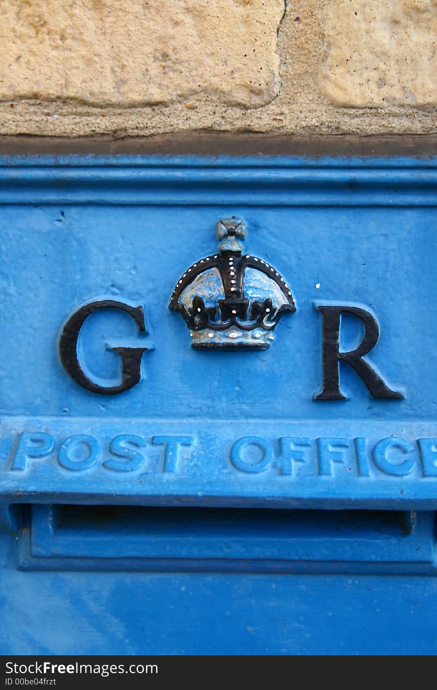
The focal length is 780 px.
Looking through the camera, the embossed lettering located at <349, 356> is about 46 cm away.
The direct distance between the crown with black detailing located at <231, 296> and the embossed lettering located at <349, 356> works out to 8 cm.
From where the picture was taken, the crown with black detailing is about 45 cm away.
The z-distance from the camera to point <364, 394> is 46 cm.
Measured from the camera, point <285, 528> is 46 cm away.
